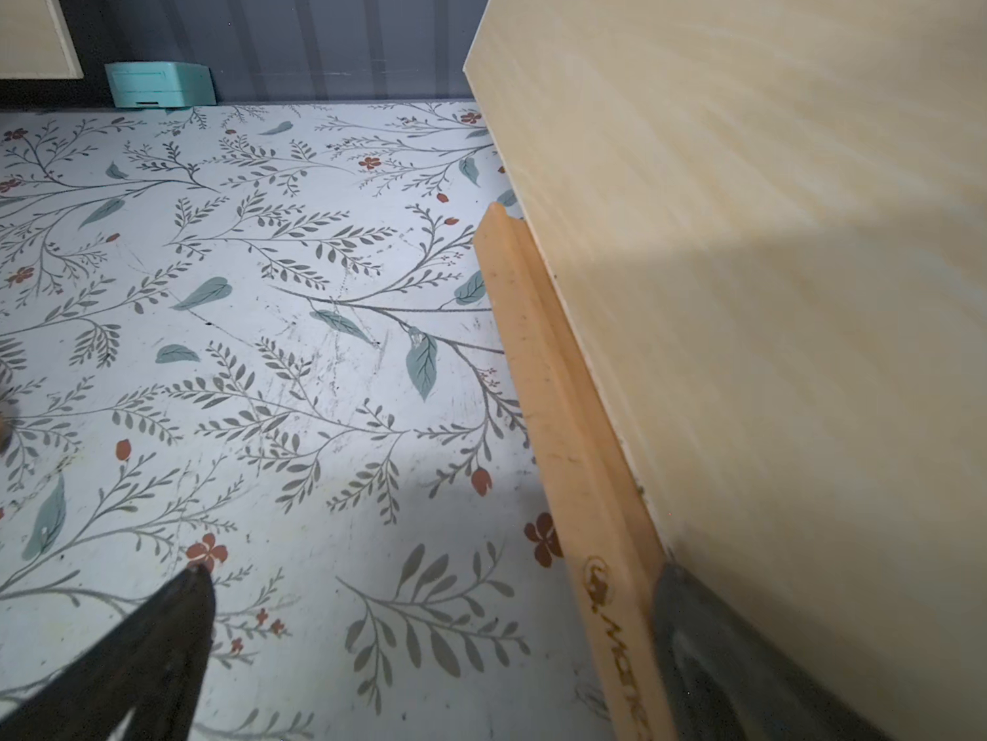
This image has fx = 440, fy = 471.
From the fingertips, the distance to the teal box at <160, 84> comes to 41.9 cm.
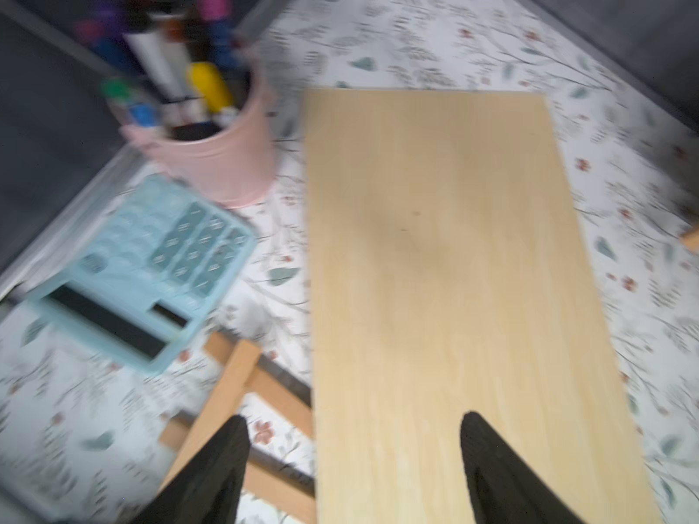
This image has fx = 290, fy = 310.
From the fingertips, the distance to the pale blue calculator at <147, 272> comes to 24.5 cm.
